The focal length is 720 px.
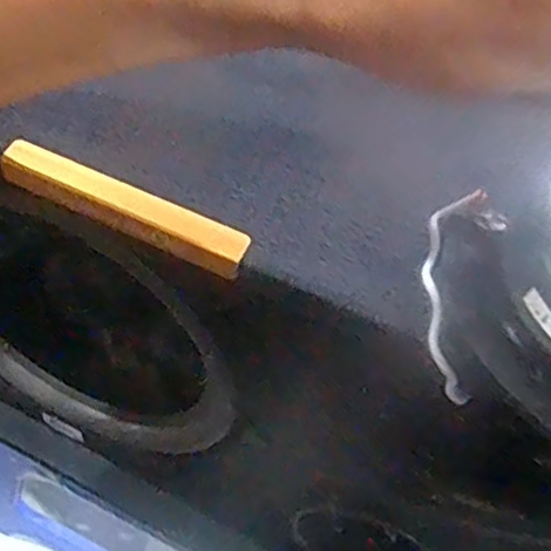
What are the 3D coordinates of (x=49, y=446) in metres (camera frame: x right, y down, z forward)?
(-0.131, 0.098, 0.406)

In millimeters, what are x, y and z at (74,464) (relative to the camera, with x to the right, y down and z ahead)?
(-117, 108, 409)

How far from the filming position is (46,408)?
0.391m

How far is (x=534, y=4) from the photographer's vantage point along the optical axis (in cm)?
13.0

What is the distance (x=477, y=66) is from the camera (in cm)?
14.6

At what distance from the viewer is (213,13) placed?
0.497 feet

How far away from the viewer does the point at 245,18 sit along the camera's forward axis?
0.152 meters

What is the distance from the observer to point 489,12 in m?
0.133

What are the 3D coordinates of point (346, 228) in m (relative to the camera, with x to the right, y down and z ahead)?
(0.019, -0.015, 0.220)

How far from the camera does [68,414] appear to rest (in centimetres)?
38.9

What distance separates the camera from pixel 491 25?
13.5 cm

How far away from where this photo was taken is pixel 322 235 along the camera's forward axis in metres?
0.217
